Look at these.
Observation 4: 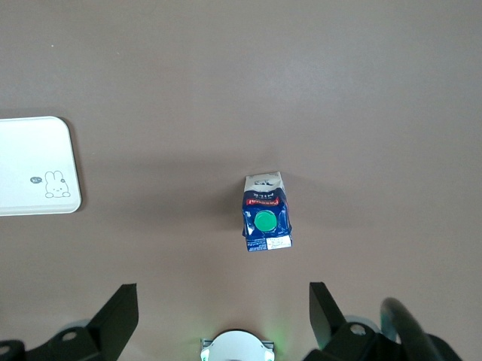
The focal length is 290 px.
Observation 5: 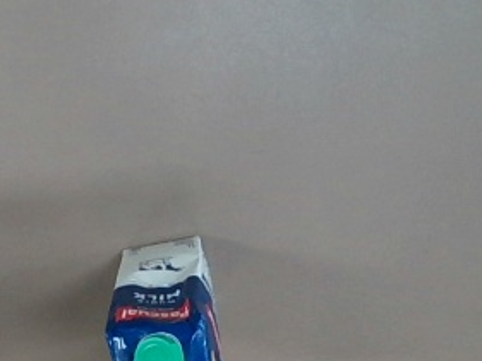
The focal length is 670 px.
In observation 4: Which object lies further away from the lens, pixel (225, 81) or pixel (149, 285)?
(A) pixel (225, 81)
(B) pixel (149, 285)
B
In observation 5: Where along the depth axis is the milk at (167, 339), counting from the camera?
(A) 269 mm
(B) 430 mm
B
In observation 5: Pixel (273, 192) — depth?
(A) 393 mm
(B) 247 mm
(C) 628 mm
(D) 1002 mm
C
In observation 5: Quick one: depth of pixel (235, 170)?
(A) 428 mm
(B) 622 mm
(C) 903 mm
B
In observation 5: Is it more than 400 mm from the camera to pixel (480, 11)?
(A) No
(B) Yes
B
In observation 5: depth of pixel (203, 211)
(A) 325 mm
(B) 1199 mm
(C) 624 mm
C
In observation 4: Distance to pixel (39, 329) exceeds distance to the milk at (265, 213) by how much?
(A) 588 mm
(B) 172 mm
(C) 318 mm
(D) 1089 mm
C
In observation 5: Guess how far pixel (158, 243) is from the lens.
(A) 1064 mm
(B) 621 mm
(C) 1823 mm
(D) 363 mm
B
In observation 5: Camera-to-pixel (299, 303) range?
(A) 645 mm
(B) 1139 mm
A
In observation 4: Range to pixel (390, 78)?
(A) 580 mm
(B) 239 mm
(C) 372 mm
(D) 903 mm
A
